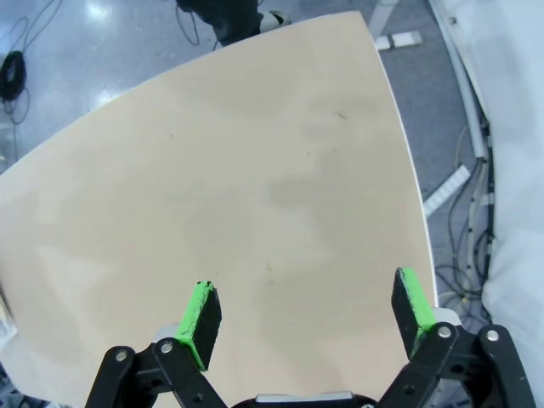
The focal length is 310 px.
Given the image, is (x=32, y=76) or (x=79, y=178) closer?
(x=79, y=178)

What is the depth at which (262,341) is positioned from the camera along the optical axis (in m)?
0.394

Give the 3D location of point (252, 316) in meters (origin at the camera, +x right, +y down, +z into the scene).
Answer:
(-0.032, 0.141, 0.392)

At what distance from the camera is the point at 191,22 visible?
48.64 inches

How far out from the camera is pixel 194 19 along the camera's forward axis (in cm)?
122.6

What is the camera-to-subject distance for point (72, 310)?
1.416 ft

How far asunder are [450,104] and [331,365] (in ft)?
4.097

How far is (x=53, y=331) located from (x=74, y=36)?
5.433 feet

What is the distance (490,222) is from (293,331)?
1254 mm

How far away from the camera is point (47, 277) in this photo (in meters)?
0.431

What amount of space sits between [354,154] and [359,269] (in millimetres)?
143

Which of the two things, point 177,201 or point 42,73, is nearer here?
point 177,201

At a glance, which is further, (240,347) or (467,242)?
(467,242)

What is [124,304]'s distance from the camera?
0.415 meters

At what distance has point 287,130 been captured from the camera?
36.6 cm

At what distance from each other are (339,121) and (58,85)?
1.719 metres

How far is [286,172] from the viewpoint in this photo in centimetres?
37.2

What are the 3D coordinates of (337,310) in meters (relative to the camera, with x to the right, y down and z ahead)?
(0.079, 0.130, 0.381)

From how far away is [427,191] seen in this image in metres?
1.222

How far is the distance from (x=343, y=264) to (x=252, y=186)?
0.488 feet

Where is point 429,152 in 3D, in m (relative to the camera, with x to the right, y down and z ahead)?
(0.659, -0.247, 1.199)
